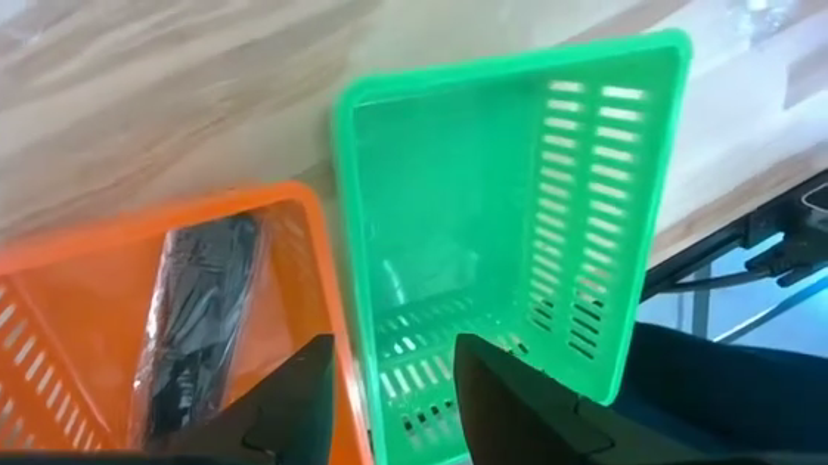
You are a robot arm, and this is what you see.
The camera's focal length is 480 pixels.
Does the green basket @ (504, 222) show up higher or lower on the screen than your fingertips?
higher

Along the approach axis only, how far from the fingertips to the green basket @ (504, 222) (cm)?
12.0

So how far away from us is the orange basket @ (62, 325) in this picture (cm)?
17.6

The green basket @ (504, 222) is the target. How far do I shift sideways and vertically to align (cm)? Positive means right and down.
(+5.7, -0.1)

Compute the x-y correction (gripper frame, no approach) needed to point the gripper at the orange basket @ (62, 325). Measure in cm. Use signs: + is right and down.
(-12.0, +2.4)

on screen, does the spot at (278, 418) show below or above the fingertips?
below

